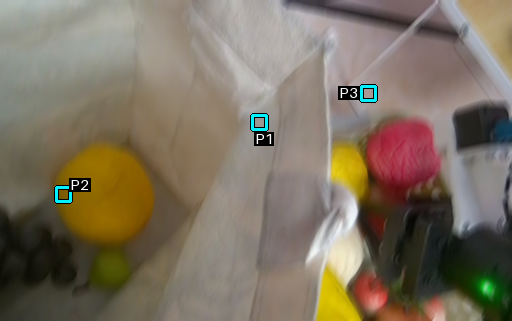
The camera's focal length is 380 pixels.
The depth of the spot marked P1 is 7 inches.
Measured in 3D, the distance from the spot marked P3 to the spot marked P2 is 16 inches.
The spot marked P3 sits 21 inches from the camera.
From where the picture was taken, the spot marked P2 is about 11 inches away.
